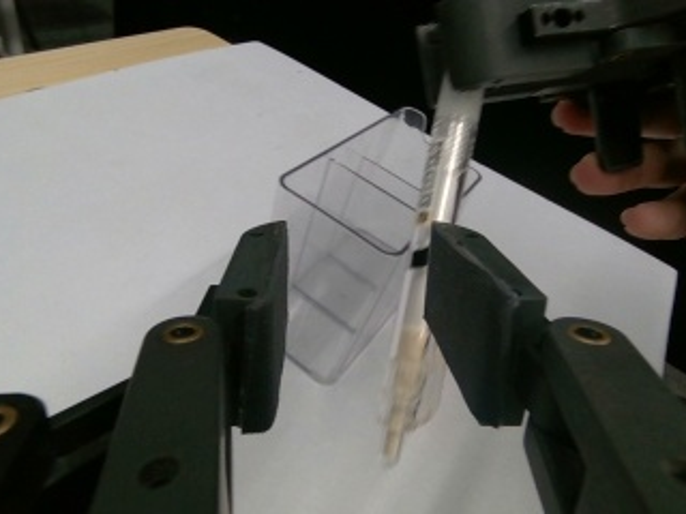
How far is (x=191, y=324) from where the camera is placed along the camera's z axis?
0.075 m

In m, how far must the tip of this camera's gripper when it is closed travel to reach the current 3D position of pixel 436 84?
0.067

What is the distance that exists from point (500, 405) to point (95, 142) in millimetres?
345

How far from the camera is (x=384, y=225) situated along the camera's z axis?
22.8cm

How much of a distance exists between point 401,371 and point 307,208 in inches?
3.05

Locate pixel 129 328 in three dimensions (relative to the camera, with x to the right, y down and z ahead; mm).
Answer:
(-112, 38, 240)

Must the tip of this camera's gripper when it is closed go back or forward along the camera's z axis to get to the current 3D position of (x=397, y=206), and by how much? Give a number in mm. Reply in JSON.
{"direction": "forward", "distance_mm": 110}

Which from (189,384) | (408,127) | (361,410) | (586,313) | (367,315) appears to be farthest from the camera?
(586,313)

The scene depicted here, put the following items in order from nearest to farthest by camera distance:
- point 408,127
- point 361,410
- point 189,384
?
1. point 189,384
2. point 361,410
3. point 408,127

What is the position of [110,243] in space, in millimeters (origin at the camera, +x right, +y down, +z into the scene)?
(-140, -8, 274)

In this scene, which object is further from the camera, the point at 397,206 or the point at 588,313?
the point at 588,313

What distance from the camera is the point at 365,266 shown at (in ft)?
0.626

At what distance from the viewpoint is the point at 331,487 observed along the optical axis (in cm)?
21.3

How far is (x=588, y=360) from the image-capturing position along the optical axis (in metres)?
0.067

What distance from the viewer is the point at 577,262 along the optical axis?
39.8 cm

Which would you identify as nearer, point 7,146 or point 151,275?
point 151,275

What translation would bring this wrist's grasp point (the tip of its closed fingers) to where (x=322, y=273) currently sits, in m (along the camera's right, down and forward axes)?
(-0.015, 0.005, 0.095)

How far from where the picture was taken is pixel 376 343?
0.279 metres

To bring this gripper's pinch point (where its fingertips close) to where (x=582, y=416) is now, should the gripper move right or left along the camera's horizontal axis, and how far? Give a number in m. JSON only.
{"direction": "right", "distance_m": 0.025}

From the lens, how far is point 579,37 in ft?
0.417

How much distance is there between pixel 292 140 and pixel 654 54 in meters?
0.308

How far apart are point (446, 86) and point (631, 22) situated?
4.9 centimetres

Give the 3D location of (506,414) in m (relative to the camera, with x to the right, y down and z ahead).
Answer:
(0.028, 0.027, 0.082)

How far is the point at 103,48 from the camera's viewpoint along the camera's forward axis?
470 mm

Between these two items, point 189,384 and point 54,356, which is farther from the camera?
point 54,356

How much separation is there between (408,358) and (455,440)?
0.124 m
